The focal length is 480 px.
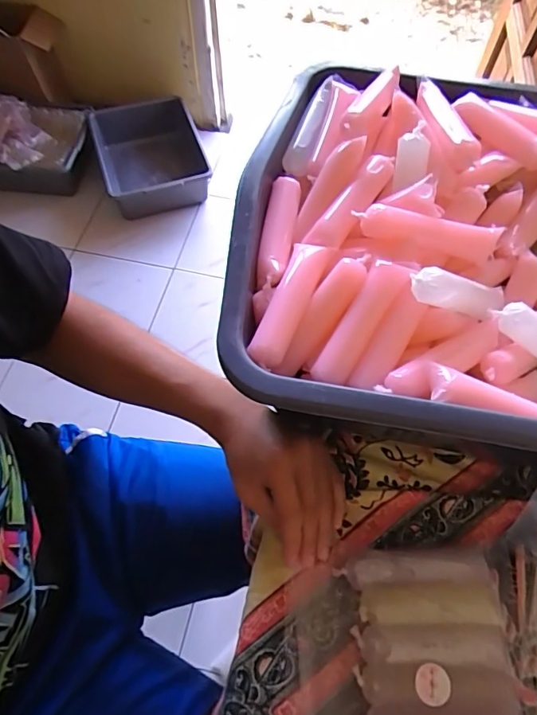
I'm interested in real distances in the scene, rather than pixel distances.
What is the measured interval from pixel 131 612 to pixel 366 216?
467mm

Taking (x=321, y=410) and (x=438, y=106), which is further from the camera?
(x=438, y=106)

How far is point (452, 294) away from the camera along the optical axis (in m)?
0.340

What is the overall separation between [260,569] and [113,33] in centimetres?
174.0

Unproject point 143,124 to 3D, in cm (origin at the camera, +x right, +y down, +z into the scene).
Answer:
(-42.1, -78.8, 162.5)

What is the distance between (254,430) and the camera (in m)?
0.397

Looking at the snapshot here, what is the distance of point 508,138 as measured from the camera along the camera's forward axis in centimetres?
42.5

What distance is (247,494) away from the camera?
38.8 centimetres

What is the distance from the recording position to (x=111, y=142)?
1.647m

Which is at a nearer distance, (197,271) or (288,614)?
(288,614)

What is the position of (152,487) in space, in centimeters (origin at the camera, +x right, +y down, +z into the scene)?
(-12.6, 14.1, 52.2)

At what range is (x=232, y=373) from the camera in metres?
0.320

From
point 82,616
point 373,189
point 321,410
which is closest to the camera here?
point 321,410

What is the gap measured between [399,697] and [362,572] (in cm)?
8.3

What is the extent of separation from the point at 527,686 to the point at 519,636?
0.032 m

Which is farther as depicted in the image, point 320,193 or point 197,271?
point 197,271

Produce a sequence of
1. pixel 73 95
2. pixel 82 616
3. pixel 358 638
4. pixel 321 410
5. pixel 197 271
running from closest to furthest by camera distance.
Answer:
1. pixel 321 410
2. pixel 358 638
3. pixel 82 616
4. pixel 197 271
5. pixel 73 95

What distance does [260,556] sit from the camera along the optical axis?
40.0 cm

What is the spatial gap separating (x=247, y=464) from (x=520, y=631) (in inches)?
9.78

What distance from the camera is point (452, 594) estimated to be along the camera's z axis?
1.214ft

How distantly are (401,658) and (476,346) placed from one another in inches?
9.30

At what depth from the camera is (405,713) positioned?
1.106 ft

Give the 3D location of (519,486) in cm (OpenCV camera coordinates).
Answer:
(22.3, 11.5, 42.8)
